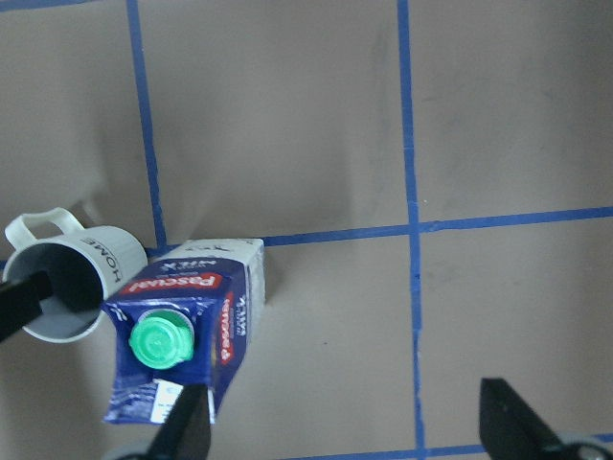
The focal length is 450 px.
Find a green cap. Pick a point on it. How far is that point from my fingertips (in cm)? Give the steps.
Where the fingertips would meet: pixel (341, 390), depth: about 16.0 cm
Green cap: pixel (163, 335), depth: about 24.1 cm
Forward = object depth - fingertip depth = 24.1 - 16.0 = 8.1 cm
Right of the fingertips: about -9.0 cm
Down from the fingertips: about 0.0 cm
Straight-line distance = sqrt(forward^2 + right^2 + down^2) = sqrt(8.1^2 + (-9.0)^2 + 0.0^2) = 12.1 cm
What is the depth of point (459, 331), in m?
0.448
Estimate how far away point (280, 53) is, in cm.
40.7
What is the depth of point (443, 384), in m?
0.457
